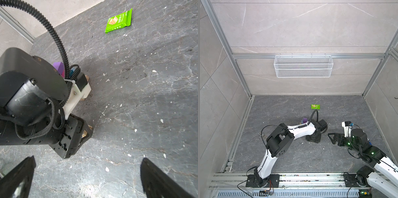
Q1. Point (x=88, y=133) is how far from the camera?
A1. 25.8cm.

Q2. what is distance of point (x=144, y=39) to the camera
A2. 30.3cm.

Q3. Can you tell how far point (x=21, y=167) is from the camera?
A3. 7.0cm.

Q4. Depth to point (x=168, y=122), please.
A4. 21.8cm.

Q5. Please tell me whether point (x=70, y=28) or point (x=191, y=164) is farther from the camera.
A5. Point (x=70, y=28).

